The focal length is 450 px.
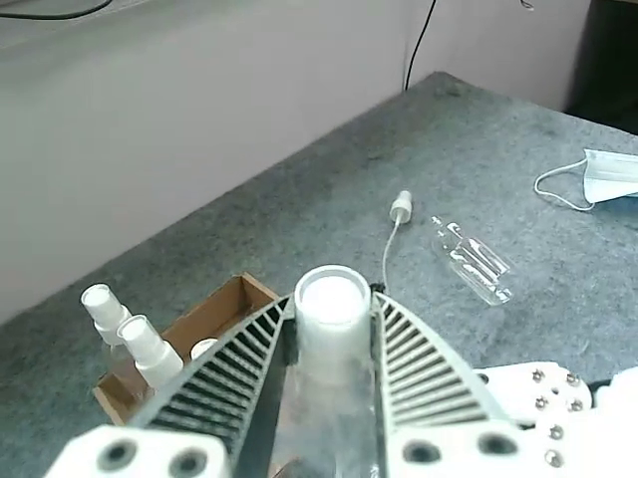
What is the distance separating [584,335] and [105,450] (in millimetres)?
402

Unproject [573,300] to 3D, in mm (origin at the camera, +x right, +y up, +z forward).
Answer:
(227, -55, 403)

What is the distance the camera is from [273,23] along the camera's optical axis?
19.75 inches

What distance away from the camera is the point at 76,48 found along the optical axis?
1.278ft

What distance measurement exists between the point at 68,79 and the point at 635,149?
620 millimetres

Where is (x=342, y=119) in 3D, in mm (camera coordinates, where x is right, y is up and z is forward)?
(34, 172, 653)

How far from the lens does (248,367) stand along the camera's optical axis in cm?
10.2

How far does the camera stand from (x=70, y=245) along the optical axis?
474 millimetres

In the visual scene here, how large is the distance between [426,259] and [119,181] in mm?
330

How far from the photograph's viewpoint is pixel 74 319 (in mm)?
450

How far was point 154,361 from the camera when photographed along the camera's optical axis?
262mm

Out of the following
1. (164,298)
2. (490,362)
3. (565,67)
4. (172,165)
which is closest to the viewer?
(490,362)

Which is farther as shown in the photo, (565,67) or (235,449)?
(565,67)

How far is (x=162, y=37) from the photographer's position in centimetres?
43.3

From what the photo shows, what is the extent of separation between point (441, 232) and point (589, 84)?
1013 millimetres

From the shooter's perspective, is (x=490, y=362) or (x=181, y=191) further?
(x=181, y=191)

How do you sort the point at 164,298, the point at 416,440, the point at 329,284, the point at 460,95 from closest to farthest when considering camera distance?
the point at 416,440 → the point at 329,284 → the point at 164,298 → the point at 460,95

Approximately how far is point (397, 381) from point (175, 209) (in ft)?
1.59

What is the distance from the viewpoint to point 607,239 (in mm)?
447

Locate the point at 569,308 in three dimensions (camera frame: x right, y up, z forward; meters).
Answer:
(0.221, -0.061, 0.398)

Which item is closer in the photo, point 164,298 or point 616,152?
point 164,298

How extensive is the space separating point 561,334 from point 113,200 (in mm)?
453

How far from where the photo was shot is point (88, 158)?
444mm
